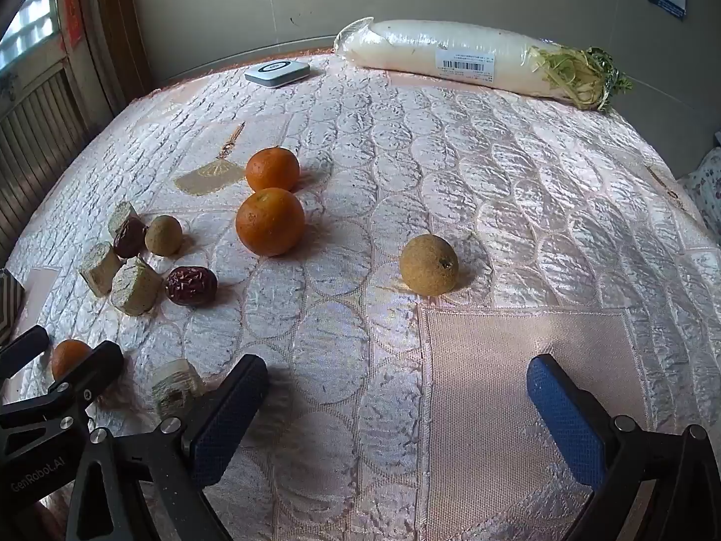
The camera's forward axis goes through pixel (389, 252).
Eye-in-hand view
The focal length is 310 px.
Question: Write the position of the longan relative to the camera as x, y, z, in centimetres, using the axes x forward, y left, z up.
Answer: (11.9, -1.4, 0.3)

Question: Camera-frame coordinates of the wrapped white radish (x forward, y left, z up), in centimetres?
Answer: (24.3, -7.8, 21.5)

